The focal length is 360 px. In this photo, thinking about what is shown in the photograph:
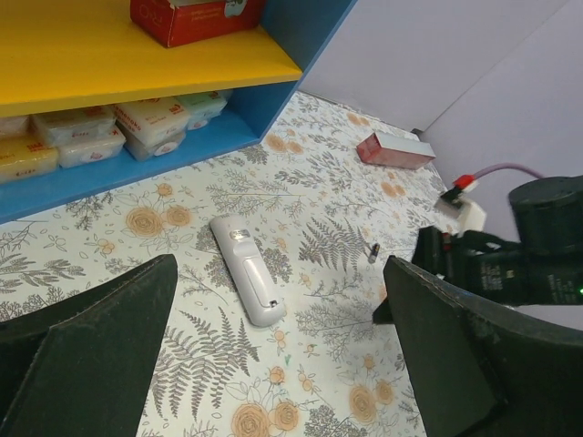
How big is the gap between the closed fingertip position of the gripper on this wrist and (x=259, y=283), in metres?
0.260

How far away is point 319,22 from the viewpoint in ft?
1.469

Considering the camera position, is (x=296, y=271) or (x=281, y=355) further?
(x=296, y=271)

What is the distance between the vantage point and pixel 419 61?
0.807 meters

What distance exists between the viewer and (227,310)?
390mm

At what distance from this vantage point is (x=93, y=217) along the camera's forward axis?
0.368 m

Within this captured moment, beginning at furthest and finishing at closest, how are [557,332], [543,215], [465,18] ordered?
[465,18], [543,215], [557,332]

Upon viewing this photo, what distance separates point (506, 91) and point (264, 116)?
0.644 meters

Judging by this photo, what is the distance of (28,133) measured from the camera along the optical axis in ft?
1.087

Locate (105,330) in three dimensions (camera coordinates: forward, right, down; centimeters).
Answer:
(9.2, -4.6, 2.8)

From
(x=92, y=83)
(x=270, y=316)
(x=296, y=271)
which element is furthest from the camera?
(x=296, y=271)

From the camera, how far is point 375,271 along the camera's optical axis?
21.99 inches

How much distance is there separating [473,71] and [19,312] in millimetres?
997

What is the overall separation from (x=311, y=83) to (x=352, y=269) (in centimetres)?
45.2

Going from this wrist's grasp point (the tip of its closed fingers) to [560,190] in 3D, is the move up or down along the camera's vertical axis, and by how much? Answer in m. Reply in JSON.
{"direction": "up", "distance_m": 0.044}

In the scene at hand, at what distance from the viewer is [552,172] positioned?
0.742 metres

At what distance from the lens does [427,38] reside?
0.759 metres

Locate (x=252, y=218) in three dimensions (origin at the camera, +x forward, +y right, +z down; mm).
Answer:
(485, -43, -5)

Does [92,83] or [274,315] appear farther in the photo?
[274,315]

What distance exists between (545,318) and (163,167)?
0.785 m

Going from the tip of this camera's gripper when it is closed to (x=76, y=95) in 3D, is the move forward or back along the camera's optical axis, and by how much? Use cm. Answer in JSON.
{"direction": "forward", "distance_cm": 11.4}

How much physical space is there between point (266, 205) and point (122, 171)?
195 mm

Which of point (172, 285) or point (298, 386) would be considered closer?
point (172, 285)

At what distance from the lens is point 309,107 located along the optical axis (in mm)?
739

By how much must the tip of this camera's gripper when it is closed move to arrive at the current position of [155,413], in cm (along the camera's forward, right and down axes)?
(15.2, -10.9, 14.6)

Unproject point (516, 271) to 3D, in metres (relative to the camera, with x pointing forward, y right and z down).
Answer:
(0.342, 0.225, 0.048)

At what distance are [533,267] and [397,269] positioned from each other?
10.95 inches
